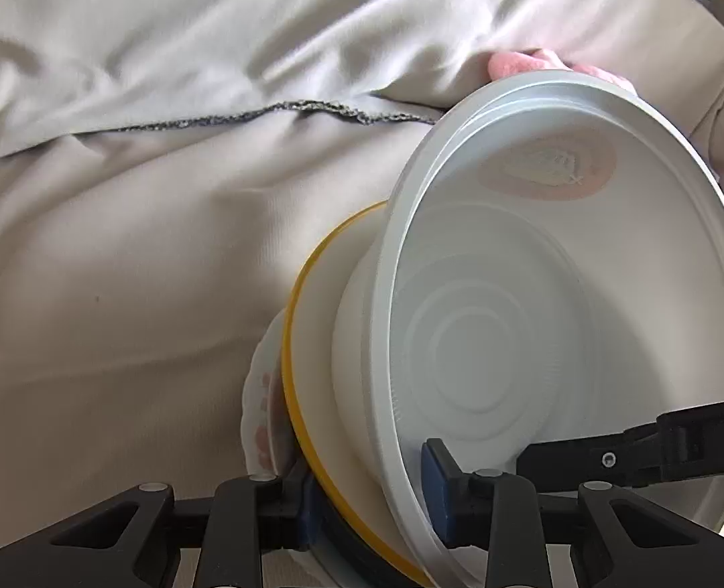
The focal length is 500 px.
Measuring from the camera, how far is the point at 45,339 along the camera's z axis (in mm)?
229

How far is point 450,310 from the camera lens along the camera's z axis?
15.0cm

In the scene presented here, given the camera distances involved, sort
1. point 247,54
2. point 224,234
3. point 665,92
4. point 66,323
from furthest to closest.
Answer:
point 665,92
point 247,54
point 224,234
point 66,323

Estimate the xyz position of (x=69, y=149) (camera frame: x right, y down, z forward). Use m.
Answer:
(-0.211, -0.109, 0.311)

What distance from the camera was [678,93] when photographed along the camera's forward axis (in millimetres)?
627

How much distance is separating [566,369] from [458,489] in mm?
76

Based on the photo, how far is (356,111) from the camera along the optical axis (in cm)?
43.5

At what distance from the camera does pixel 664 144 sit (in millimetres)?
126

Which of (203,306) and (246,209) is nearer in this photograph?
(203,306)

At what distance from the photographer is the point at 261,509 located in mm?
89

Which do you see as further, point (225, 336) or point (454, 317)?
point (225, 336)

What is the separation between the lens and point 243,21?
361mm

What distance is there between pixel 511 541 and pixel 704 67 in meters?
0.86

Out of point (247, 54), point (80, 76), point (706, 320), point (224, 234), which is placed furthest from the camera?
point (247, 54)

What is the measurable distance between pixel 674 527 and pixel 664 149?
109mm

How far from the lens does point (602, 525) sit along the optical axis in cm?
7.0

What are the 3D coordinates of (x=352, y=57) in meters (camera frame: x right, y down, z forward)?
(-0.009, -0.212, 0.416)

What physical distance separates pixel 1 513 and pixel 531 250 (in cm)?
24.9

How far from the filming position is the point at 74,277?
255mm

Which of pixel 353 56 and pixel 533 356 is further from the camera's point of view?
pixel 353 56

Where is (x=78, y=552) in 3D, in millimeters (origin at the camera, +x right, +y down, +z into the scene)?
(-44, 39, 61)

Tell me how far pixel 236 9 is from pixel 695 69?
0.68 metres

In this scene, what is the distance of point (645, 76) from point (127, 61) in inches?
25.27
